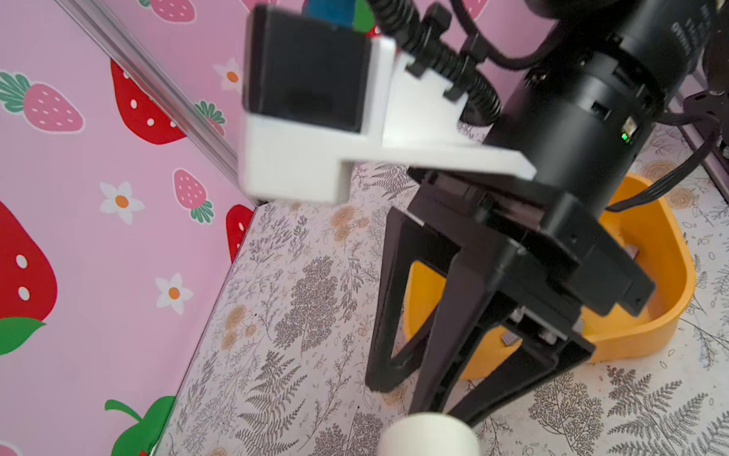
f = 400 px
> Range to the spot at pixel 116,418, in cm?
57.8 cm
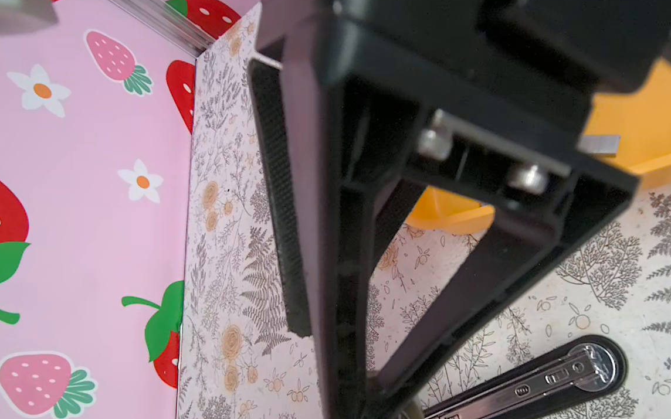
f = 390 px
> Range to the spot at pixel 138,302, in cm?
57.8 cm
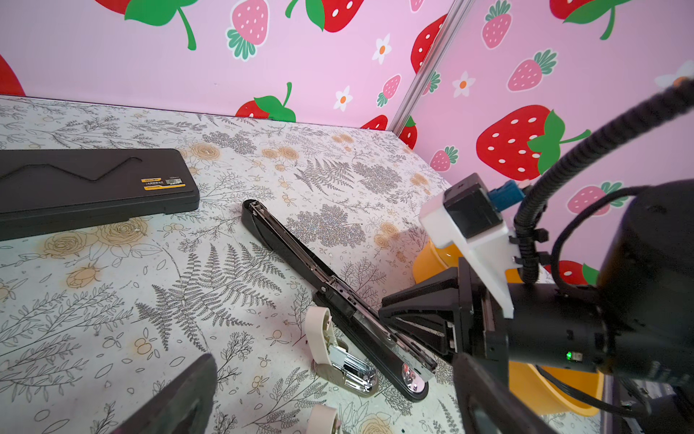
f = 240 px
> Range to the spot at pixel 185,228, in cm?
28.0 cm
